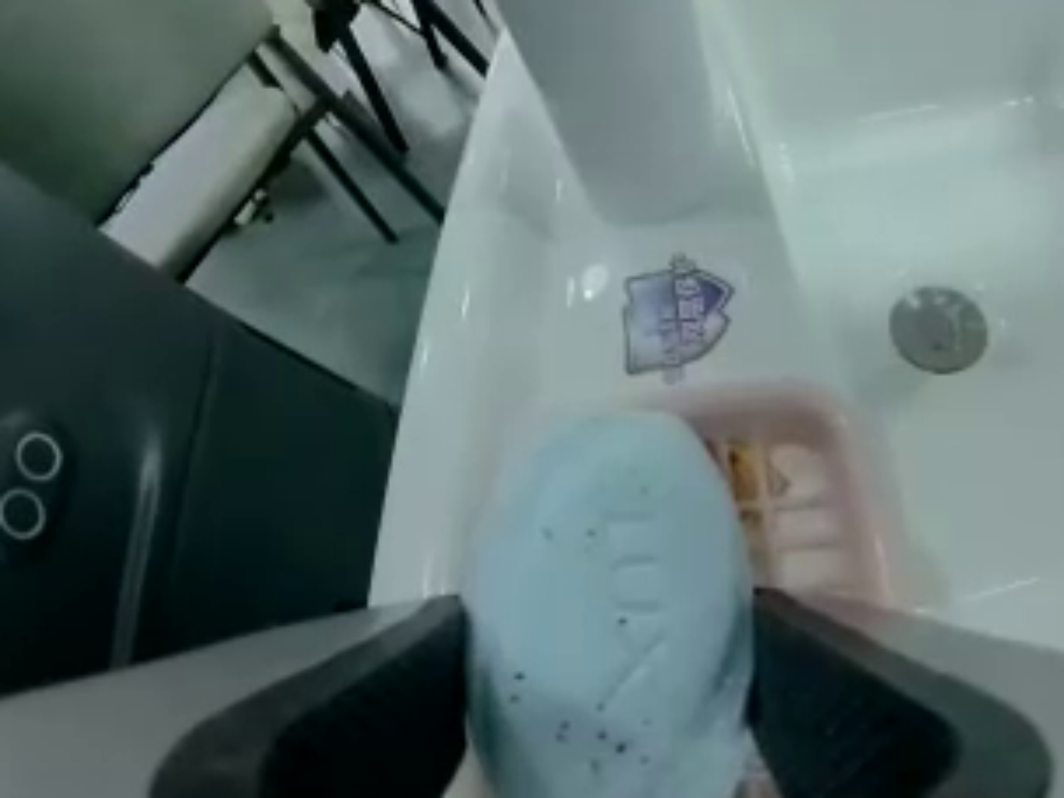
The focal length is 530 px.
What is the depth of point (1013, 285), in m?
0.278
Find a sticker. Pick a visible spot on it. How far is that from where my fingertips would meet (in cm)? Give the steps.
Where the fingertips would meet: at (642, 587), depth ≈ 11.0 cm
Sticker: at (677, 313), depth ≈ 16.0 cm
Forward = object depth - fingertip depth = 16.0 - 11.0 = 5.0 cm
Right of the fingertips ≈ 1.4 cm
Down from the fingertips ≈ -6.3 cm
Straight-line distance = √(forward² + right² + down²) = √(5.0² + 1.4² + (-6.3)²) = 8.2 cm
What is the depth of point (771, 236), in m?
0.167
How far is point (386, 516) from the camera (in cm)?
12.5
